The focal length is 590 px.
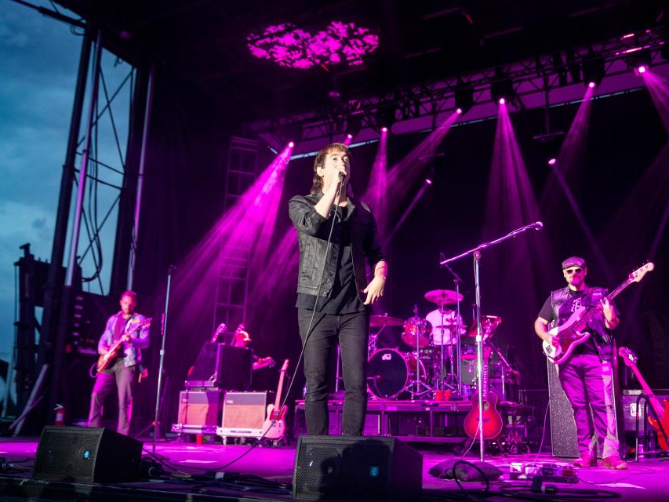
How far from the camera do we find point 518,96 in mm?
10817

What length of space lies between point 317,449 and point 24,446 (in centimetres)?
488

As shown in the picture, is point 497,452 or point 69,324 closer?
point 497,452

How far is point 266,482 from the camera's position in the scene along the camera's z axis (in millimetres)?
2948

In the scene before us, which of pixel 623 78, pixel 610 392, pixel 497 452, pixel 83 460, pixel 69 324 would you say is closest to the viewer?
pixel 83 460

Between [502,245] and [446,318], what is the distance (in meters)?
2.37

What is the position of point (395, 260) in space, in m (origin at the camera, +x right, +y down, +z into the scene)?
(1.25, 0.20, 11.98)

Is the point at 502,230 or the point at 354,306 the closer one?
the point at 354,306

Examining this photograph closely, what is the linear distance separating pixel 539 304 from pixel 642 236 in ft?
6.65

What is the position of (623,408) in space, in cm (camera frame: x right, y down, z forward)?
(319, 174, 645)

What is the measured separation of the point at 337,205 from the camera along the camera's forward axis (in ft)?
10.3

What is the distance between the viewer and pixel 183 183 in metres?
10.8

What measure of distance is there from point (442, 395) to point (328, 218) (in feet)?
18.0

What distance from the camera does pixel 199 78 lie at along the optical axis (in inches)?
448

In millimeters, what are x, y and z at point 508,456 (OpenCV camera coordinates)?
(1969, 2328, 6616)

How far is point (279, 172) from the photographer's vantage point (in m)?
12.7

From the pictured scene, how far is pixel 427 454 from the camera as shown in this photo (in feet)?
22.5

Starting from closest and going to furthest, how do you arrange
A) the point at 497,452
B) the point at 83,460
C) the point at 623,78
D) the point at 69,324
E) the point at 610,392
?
1. the point at 83,460
2. the point at 610,392
3. the point at 497,452
4. the point at 69,324
5. the point at 623,78

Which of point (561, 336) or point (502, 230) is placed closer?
point (561, 336)

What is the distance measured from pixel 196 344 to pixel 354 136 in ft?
16.5

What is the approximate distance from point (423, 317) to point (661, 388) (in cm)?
419

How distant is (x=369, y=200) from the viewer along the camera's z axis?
40.7 feet

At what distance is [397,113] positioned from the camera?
39.8ft
